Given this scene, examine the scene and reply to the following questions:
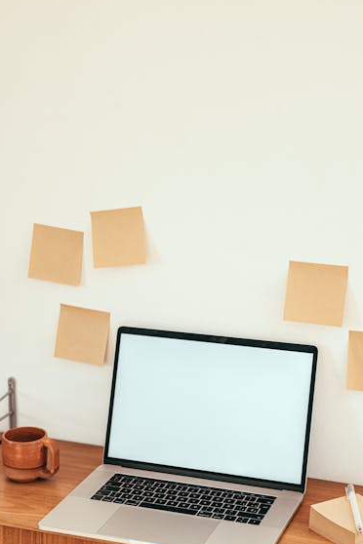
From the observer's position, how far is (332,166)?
5.50 ft

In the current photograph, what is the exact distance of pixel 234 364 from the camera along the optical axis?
5.74 feet

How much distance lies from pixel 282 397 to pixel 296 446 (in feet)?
0.32

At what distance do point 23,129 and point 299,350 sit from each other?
0.73m

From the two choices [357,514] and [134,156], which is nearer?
[357,514]

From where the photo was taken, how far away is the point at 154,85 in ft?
5.78

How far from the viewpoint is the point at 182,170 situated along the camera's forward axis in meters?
1.77

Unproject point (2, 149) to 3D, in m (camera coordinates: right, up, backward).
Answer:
(-0.37, 0.26, -1.89)

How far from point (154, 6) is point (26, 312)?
69 centimetres

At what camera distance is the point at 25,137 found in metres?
1.87

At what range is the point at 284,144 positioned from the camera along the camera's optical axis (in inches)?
66.9

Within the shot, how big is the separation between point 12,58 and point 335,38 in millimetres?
660

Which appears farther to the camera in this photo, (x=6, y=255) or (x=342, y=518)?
(x=6, y=255)

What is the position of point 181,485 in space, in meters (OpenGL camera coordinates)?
(0.00, -0.41, -1.72)

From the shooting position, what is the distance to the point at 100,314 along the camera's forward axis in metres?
1.88

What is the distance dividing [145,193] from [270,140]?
276 mm

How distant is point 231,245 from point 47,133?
0.45 meters

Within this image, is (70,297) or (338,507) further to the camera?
(70,297)

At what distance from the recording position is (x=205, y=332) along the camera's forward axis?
5.94 feet

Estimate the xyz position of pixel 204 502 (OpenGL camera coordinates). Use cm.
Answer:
(4, -43, -165)

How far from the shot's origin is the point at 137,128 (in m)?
1.79
